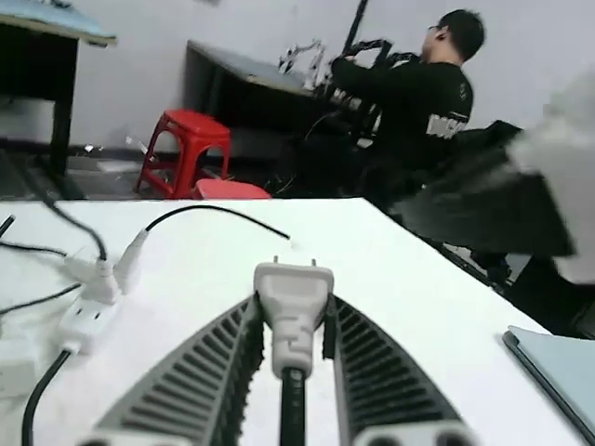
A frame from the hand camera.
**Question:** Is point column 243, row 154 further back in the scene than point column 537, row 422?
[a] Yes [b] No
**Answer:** a

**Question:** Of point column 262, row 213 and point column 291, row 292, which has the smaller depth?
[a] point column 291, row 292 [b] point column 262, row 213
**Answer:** a

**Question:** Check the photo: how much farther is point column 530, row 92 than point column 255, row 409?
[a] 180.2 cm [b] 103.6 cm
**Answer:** a

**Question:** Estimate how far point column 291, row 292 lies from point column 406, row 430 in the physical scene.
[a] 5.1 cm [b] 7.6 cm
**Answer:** a

